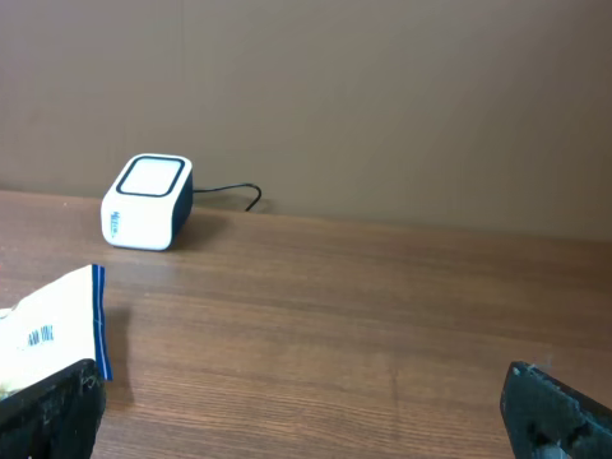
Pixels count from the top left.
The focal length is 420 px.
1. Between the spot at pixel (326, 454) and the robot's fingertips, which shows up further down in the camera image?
the spot at pixel (326, 454)
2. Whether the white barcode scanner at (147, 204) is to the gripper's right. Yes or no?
no
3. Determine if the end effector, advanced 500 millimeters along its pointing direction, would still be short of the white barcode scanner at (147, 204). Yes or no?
no
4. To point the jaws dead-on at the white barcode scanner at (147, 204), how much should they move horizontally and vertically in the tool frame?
left: 189 millimeters, then down: 108 millimeters
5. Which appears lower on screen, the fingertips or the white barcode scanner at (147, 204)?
the fingertips
